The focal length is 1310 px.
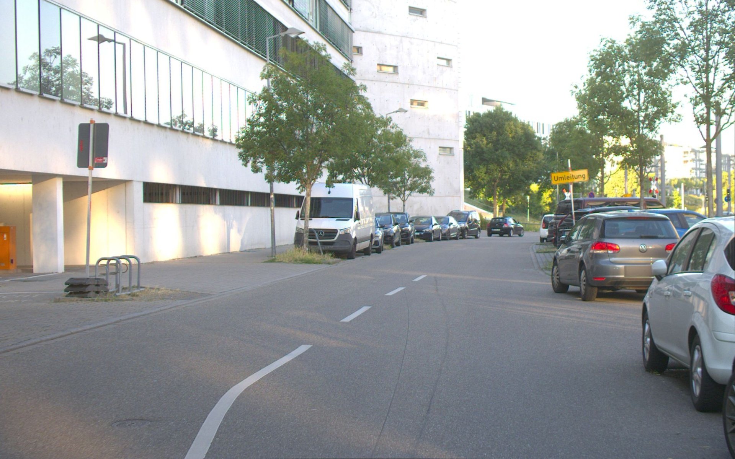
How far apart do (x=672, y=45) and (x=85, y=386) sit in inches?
687

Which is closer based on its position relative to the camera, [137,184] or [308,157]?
[137,184]

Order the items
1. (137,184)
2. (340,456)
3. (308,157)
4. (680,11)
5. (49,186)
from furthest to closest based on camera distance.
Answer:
(308,157), (137,184), (49,186), (680,11), (340,456)

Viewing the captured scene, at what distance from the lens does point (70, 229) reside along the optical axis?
3105 centimetres

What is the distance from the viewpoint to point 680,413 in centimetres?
1014

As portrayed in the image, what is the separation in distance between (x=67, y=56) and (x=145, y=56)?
6.12m

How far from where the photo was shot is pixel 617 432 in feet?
30.4

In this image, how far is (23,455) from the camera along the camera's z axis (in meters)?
8.43

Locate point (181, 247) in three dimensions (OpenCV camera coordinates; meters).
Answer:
(-5.58, 0.69, 39.95)

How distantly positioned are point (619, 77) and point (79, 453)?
103ft

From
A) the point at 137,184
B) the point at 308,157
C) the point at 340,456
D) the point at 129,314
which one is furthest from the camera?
the point at 308,157

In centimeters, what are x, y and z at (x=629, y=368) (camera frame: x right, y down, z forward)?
(262, 142, 1304)

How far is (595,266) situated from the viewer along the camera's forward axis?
21.8 meters

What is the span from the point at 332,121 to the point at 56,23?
35.3ft

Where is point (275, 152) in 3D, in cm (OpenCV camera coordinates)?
(-274, -219, 3997)

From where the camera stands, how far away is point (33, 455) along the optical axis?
8415 millimetres

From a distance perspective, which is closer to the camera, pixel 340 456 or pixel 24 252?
pixel 340 456

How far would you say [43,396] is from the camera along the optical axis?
1100cm

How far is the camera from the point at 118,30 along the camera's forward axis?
33.8m

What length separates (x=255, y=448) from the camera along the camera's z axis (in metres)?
8.62

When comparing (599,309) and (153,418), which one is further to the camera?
(599,309)

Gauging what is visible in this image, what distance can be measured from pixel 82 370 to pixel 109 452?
4494 millimetres

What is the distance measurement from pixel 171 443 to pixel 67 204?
2301cm
